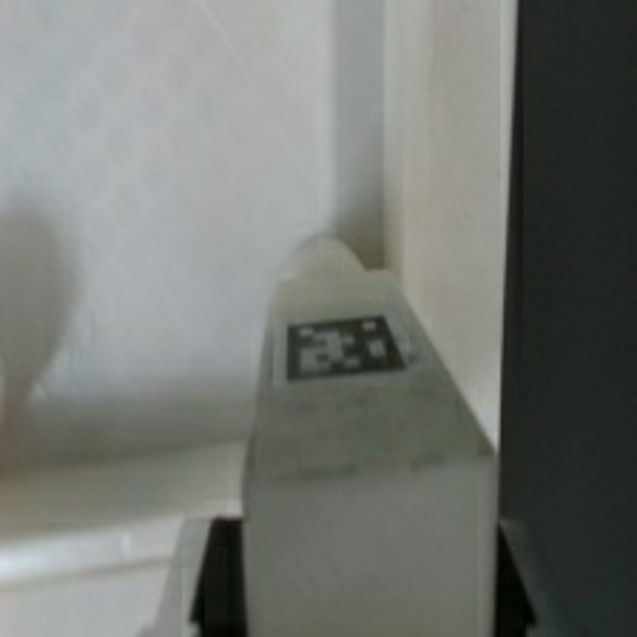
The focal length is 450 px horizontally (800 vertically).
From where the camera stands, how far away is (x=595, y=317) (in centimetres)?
15.1

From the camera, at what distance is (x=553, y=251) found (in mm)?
147

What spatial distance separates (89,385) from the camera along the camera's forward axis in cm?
14.0

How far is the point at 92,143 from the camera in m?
0.13

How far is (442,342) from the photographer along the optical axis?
0.391 ft

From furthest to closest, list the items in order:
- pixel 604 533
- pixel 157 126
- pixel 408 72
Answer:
pixel 604 533 > pixel 157 126 > pixel 408 72

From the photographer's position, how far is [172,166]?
13.3cm

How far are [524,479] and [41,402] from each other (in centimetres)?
16.0

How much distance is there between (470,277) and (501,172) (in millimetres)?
17

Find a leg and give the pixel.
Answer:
(354, 427)

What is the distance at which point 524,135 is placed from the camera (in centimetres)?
14.0

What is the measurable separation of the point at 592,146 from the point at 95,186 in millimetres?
153

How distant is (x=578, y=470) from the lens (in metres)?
0.16

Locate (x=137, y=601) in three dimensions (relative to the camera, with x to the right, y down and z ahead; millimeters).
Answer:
(-51, 44, 123)

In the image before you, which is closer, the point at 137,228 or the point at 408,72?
the point at 408,72

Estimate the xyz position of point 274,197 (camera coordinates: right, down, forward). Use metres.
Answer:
(-0.015, -0.020, 0.136)

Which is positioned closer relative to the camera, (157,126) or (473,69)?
(473,69)
